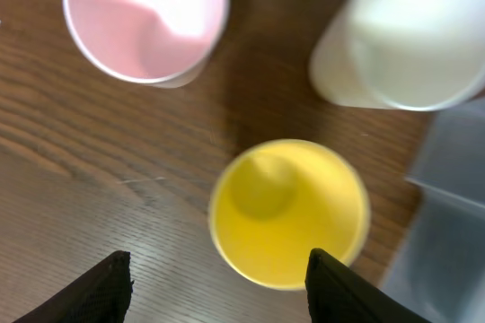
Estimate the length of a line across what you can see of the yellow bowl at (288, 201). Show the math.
Actual size ≈ 7.6 cm
Opposite edges: (218, 249), (357, 176)
Size in the image = √((357 - 218)² + (249 - 176)²) = 157 px
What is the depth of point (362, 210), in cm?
14.4
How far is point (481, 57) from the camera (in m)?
0.14
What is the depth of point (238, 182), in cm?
22.3
